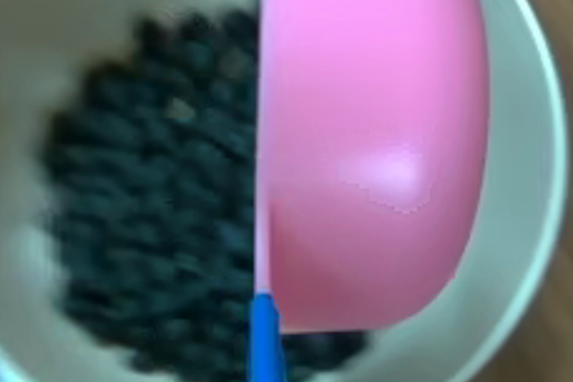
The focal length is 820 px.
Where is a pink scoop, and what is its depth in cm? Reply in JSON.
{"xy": [375, 51], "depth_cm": 12.7}
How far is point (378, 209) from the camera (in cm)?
12.9
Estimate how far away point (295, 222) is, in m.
0.129
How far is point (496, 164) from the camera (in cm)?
22.7
